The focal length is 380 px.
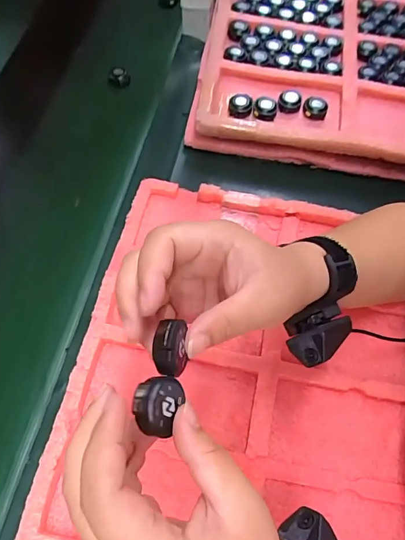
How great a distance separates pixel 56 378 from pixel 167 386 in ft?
0.83

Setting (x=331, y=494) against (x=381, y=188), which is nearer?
(x=331, y=494)

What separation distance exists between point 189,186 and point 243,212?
10.1cm

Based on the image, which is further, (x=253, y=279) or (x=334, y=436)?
(x=334, y=436)

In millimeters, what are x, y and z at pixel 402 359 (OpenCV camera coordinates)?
(212, 98, 384)

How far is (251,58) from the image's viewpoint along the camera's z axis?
575mm

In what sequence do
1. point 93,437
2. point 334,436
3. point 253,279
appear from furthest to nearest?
point 334,436 → point 253,279 → point 93,437

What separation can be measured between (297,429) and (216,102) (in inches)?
16.39

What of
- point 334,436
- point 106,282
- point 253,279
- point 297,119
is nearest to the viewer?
point 253,279

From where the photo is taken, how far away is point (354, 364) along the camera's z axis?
37.3cm

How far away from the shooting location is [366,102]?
21.77 inches

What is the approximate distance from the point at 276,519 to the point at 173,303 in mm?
224

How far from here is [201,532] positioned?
0.14 m

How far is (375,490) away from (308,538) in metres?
0.15

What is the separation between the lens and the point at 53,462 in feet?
1.01

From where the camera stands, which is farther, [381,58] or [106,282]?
[381,58]

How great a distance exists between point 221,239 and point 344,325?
161 mm

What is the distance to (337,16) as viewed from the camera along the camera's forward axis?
63.9 cm

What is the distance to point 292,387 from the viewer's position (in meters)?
0.36

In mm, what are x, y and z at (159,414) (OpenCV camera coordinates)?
(-21, 69, 168)

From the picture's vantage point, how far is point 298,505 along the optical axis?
0.30 m

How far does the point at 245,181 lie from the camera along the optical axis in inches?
21.25

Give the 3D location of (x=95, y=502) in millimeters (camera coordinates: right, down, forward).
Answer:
(-41, 88, 129)
